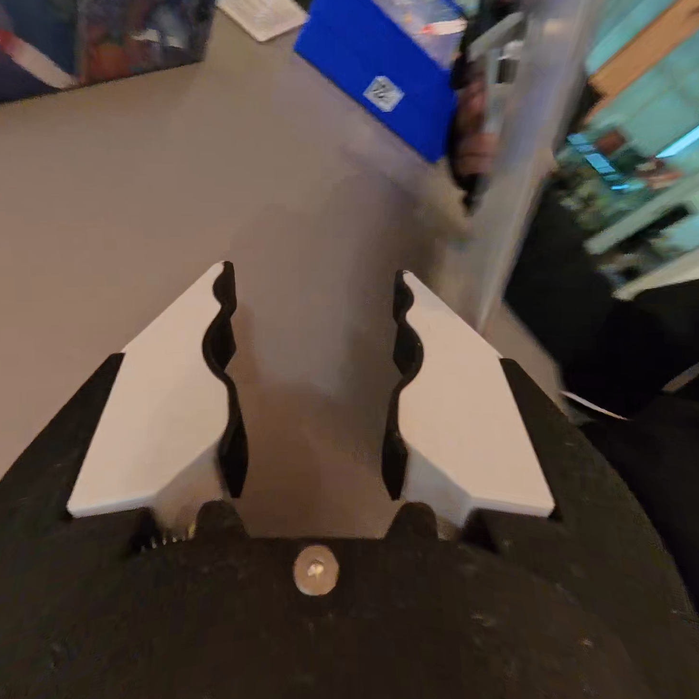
1. Depth reading at the spot at (464, 371) in m?
Roughly 0.091 meters
2. Depth reading at the spot at (53, 128) in m?
Roughly 0.177 meters
3. Depth reading at the spot at (199, 558) in m?
Roughly 0.053 meters
4. Depth reading at the spot at (301, 212) in m?
Roughly 0.286 meters
5. Depth reading at the spot at (143, 185) in m?
Roughly 0.198 meters
6. Depth reading at the spot at (117, 172) in m?
Roughly 0.191 meters
